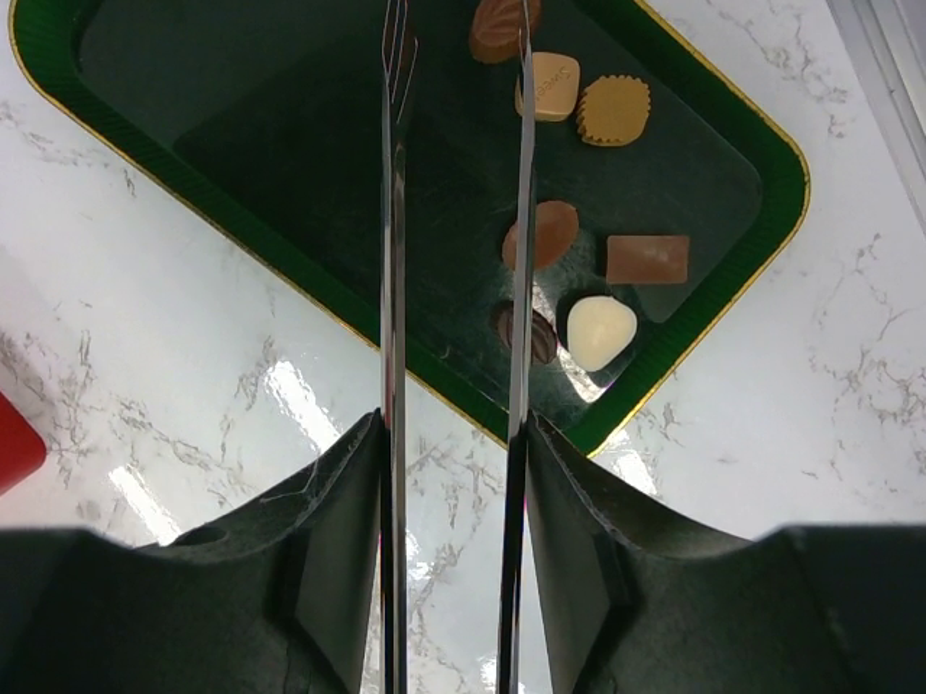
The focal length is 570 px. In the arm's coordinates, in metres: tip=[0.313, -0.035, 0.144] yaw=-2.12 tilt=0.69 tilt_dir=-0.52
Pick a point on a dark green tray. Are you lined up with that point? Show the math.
Dark green tray: pixel (242, 101)
Where the gripper would land if it went straight down: (461, 345)
Offset right in the image ≈ -0.098 m
Offset up in the image ≈ 0.112 m
Image right, in the arm's axes = (cos(yaw), sin(yaw)) = (cos(-2.12), sin(-2.12)) = (-0.522, -0.853)
Image up, in the arm's axes = (-sin(yaw), cos(yaw)) = (0.853, -0.522)
Move = offset right × image right + offset up × image up = -0.098 × (-0.522, -0.853) + 0.112 × (0.853, -0.522) = (0.147, 0.025) m
Target = tip + move = (0.313, -0.035) + (0.147, 0.025) = (0.460, -0.010) m
Distance to move = √(0.147² + 0.025²) = 0.149 m
Lined up (within 0.02 m)? 0.149 ≥ 0.02, so no
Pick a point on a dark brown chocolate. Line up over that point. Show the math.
Dark brown chocolate: pixel (502, 317)
Where the gripper would land if it went straight down: (461, 345)
Offset right in the image ≈ 0.020 m
Offset up in the image ≈ 0.013 m
Image right, in the arm's axes = (cos(yaw), sin(yaw)) = (cos(-2.12), sin(-2.12)) = (-0.522, -0.853)
Image up, in the arm's axes = (-sin(yaw), cos(yaw)) = (0.853, -0.522)
Move = offset right × image right + offset up × image up = 0.020 × (-0.522, -0.853) + 0.013 × (0.853, -0.522) = (0.001, -0.024) m
Target = tip + move = (0.313, -0.035) + (0.001, -0.024) = (0.314, -0.059) m
Distance to move = √(0.001² + (-0.024)²) = 0.024 m
Already lined up (within 0.02 m)? 0.024 ≥ 0.02, so no
